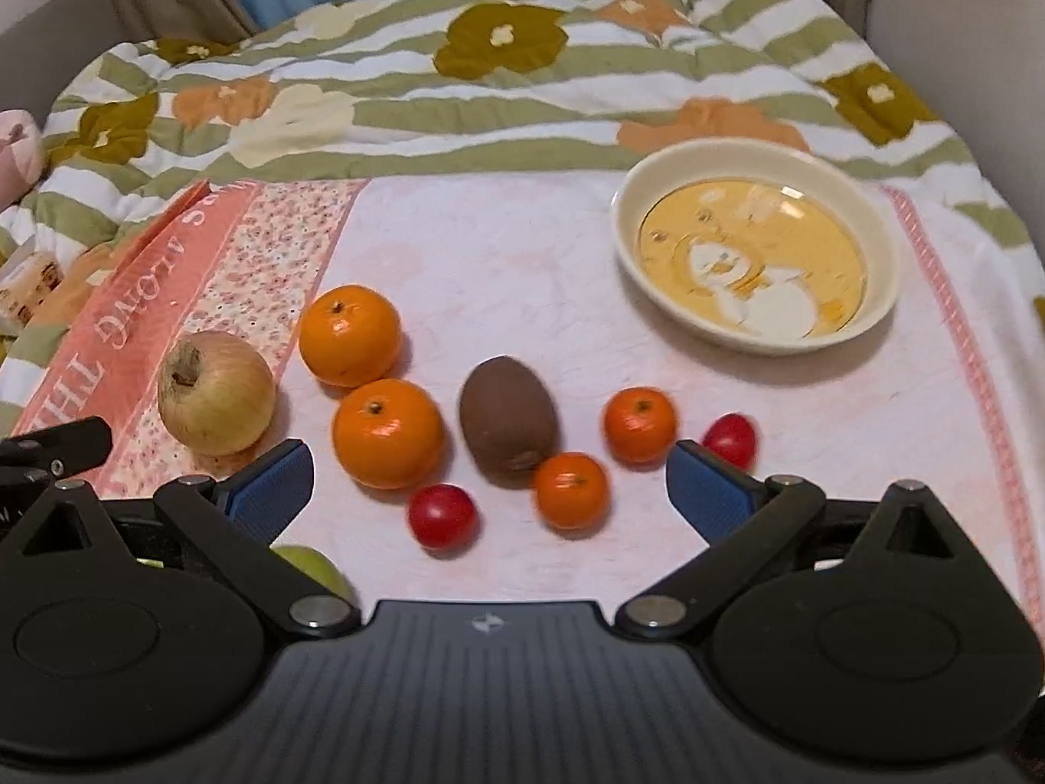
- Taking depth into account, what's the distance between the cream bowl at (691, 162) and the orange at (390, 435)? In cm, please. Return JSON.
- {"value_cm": 29.5}
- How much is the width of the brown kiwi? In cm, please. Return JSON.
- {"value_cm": 4.7}
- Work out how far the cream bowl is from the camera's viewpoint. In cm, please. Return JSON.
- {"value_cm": 40.0}
